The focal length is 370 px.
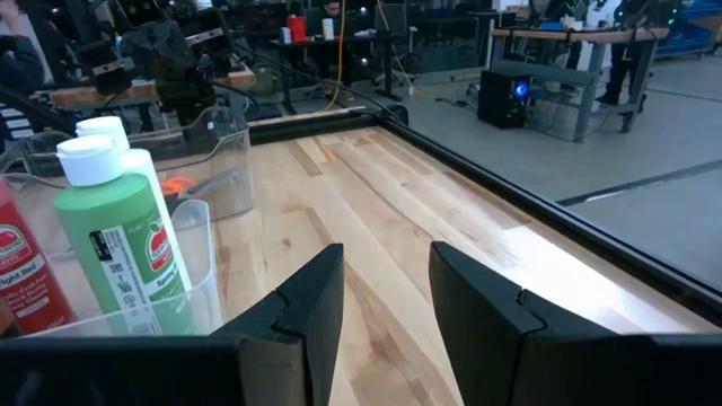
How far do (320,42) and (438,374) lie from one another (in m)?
4.112

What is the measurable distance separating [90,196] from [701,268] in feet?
7.275

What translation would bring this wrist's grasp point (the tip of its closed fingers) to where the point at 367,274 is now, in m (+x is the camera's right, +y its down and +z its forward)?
(-0.003, 0.051, 0.242)

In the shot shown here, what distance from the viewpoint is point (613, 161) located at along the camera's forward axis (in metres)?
2.700

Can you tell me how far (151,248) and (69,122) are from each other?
536 mm

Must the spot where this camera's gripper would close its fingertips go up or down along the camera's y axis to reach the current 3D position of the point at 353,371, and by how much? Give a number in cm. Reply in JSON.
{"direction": "down", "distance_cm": 10.0}

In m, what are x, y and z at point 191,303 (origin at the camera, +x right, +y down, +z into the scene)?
(-0.100, 0.061, 0.219)

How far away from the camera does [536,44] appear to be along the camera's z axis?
11.224ft

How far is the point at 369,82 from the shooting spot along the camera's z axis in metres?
5.195

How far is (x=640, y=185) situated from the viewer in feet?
7.679

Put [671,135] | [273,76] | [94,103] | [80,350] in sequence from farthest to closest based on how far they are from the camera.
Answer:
[273,76] > [671,135] > [94,103] > [80,350]

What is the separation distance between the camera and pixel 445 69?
5.287 m

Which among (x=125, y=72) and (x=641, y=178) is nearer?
(x=125, y=72)

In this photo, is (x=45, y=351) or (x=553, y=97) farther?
(x=553, y=97)

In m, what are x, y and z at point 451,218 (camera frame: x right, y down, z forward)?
(0.110, 0.019, 0.437)

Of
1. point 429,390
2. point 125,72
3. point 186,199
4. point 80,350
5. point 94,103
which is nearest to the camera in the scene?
point 80,350

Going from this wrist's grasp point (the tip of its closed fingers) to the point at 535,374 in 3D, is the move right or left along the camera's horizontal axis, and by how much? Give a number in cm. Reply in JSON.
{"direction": "right", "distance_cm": 1.7}

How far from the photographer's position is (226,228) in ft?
1.441

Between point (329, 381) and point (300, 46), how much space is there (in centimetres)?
436.9

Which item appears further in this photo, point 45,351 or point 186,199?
point 186,199

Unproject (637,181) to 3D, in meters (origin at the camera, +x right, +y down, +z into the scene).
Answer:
(1.841, -0.139, 2.404)

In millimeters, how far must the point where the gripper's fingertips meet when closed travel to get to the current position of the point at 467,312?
33

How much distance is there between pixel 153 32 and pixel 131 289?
375 millimetres

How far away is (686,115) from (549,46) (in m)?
1.591

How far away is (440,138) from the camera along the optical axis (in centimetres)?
334.2

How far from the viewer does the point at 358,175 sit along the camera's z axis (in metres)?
0.564

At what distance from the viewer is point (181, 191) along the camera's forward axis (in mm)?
415
